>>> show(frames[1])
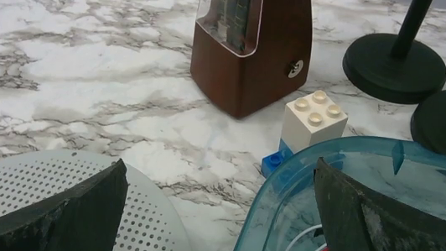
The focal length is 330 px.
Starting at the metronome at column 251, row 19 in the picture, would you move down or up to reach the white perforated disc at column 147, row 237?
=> down
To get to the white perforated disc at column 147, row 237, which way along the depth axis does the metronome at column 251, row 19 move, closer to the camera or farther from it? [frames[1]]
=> closer
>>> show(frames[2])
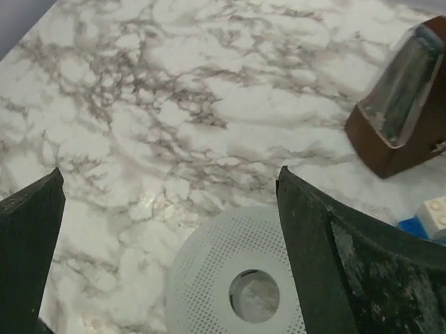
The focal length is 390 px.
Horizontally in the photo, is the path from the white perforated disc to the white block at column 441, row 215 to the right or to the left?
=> right
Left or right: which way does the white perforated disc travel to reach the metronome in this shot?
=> right
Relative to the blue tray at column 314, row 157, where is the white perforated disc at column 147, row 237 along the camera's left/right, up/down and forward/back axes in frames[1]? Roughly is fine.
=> left by 4 in, then down by 2 in, then back by 1 in
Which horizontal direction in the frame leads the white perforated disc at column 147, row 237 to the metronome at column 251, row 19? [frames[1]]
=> right
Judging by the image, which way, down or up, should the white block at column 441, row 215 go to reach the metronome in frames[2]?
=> up
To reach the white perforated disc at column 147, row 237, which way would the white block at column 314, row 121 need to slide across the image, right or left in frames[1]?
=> left
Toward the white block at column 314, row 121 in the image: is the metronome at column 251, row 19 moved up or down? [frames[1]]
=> down
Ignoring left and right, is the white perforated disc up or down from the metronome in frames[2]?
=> down
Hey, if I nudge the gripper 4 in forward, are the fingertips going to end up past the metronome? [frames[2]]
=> no
